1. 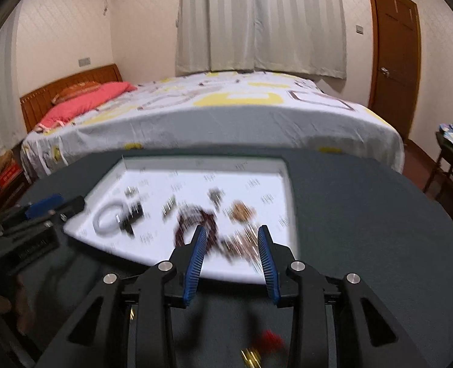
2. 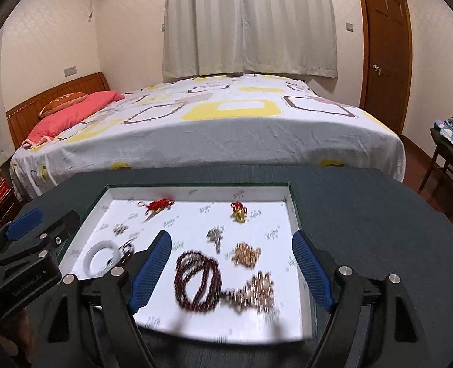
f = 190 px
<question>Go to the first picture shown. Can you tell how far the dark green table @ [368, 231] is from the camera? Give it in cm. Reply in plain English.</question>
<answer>Along the camera's viewing axis, the dark green table @ [368, 231] is 20.4 cm out.</answer>
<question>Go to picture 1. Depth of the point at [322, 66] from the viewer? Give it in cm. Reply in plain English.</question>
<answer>Relative to the camera, the point at [322, 66] sits at a depth of 133.3 cm.</answer>
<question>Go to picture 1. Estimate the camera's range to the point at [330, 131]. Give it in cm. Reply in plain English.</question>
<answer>Along the camera's viewing axis, the point at [330, 131] is 41.4 cm out.</answer>
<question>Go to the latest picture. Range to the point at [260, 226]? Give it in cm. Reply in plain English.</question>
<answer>From where the picture was taken, the point at [260, 226] is about 25.1 cm away.</answer>
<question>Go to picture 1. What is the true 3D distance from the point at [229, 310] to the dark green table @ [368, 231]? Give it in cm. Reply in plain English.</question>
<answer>Measured in 3D, the distance from the point at [229, 310] to the dark green table @ [368, 231] is 21.4 cm.</answer>
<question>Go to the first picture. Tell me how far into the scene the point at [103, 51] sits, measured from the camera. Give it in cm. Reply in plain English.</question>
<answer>The point at [103, 51] is at a depth of 142.3 cm.</answer>
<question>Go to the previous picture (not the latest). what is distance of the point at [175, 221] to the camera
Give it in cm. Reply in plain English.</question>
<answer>The point at [175, 221] appears at a camera distance of 25.0 cm.</answer>
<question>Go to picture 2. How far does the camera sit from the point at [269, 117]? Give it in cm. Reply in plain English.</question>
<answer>In camera coordinates, the point at [269, 117] has a depth of 40.0 cm.</answer>
